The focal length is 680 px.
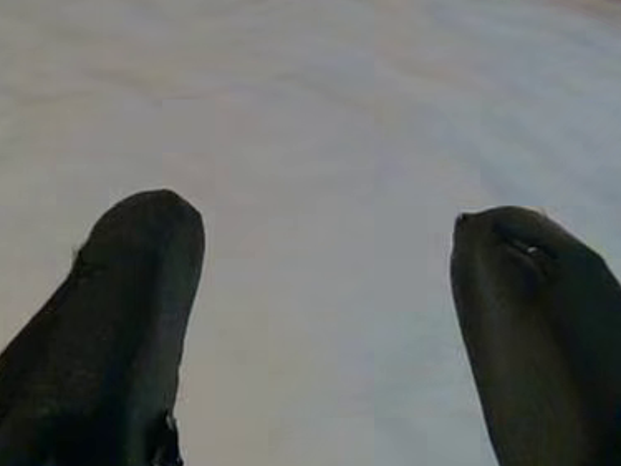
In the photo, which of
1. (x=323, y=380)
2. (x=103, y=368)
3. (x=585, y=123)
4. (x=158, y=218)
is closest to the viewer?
(x=103, y=368)

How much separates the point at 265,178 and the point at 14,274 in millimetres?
161

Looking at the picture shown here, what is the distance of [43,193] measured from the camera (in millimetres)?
437

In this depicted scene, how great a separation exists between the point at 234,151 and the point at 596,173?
22.5cm

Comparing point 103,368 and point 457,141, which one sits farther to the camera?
point 457,141

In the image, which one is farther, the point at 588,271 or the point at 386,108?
the point at 386,108

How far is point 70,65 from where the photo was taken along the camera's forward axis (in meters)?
0.560

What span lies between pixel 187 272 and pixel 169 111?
1.385 ft

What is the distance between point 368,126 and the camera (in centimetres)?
45.8

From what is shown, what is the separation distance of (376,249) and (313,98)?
0.159m

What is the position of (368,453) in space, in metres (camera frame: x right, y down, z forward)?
(0.024, 0.093, 0.296)

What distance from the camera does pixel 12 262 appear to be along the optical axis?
391mm

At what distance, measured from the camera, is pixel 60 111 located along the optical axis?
508 mm

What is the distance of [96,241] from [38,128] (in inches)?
17.79

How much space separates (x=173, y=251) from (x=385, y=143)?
36.9cm

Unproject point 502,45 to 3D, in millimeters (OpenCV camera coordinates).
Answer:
(147, -143, 516)

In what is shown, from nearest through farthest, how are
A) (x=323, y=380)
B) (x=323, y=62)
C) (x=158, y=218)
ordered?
(x=158, y=218)
(x=323, y=380)
(x=323, y=62)

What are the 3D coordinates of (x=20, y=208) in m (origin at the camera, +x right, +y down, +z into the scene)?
(-0.187, -0.015, 0.427)

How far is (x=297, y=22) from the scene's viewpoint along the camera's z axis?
0.580 metres

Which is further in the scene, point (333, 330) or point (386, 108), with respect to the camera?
point (386, 108)

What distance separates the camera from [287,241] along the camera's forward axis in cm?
38.7

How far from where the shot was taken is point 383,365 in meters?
0.325

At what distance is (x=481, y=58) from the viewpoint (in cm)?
50.5
